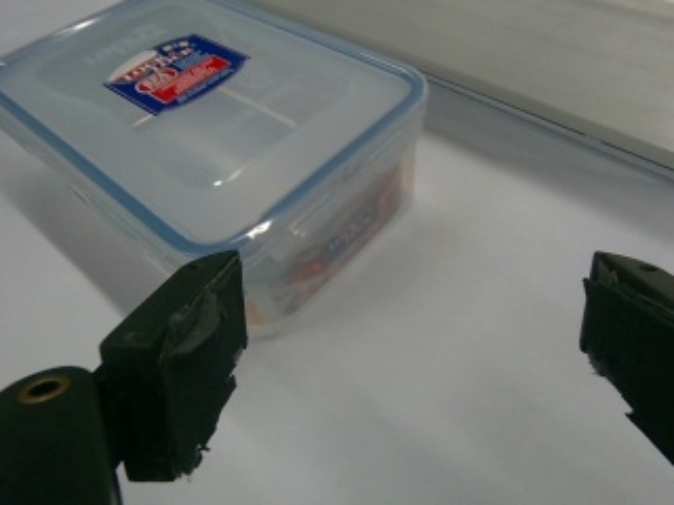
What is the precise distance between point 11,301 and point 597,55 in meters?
0.35

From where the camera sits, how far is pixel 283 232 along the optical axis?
15.2cm

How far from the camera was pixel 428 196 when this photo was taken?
23.8 centimetres

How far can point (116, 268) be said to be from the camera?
0.23 metres

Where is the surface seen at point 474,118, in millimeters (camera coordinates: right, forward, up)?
(83, 270, 81)

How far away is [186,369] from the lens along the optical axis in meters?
0.07

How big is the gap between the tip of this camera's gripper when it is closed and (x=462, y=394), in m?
0.09

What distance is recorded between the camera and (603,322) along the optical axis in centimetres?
8.5

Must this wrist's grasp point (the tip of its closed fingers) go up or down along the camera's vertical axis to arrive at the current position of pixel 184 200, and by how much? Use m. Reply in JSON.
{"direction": "up", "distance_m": 0.024}

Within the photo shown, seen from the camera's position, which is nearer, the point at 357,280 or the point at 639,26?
the point at 357,280

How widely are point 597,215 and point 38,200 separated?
30.2 cm

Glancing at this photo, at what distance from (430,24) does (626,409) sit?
0.27 m

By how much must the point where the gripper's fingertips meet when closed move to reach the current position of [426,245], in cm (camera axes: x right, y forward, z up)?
(2.6, 10.8, 1.0)

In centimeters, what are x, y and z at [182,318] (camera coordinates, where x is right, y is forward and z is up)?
(-2.4, 7.4, -1.0)

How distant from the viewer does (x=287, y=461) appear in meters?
0.17

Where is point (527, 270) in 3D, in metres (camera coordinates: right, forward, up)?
(0.088, 0.204, -0.008)

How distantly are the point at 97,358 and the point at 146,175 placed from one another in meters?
0.09

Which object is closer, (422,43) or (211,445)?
(211,445)

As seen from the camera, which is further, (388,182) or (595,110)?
(595,110)

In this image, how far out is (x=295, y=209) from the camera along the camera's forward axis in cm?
15.3

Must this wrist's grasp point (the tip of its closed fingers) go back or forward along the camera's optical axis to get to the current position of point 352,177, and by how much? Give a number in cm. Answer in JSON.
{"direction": "forward", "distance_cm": 5.4}

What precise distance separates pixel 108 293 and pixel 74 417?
18.1 centimetres

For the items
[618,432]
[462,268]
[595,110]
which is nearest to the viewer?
[618,432]

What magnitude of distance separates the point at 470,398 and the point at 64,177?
0.593ft

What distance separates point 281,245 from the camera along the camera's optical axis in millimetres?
154

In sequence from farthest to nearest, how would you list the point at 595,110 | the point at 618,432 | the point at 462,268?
the point at 595,110, the point at 462,268, the point at 618,432

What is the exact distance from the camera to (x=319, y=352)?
194mm
